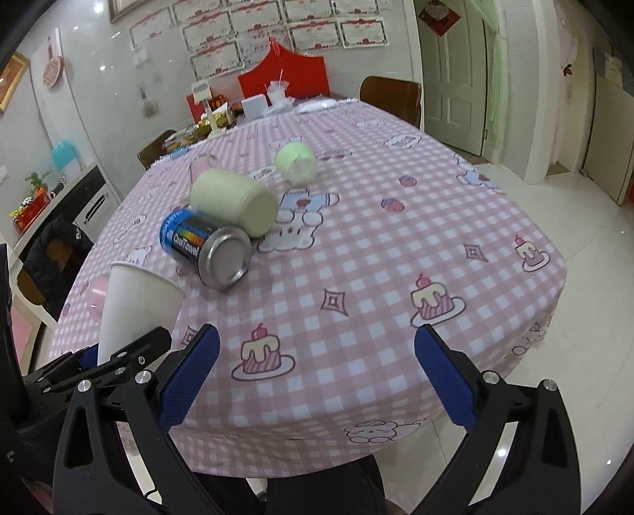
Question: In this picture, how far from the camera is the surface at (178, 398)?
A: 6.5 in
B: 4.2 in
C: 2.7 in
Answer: C

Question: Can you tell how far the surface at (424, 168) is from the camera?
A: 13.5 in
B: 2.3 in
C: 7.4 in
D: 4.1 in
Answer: A

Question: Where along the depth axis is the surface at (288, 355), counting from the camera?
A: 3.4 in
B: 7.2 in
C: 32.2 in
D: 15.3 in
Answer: B

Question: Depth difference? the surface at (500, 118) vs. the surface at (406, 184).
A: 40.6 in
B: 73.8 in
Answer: A

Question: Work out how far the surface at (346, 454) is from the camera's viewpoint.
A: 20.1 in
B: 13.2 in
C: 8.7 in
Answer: C

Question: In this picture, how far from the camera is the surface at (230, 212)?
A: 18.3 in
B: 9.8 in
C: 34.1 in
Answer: B

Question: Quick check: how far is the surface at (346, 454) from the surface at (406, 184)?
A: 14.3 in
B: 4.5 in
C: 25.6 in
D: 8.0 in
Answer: A

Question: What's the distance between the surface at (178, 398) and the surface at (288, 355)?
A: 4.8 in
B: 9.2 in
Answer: A

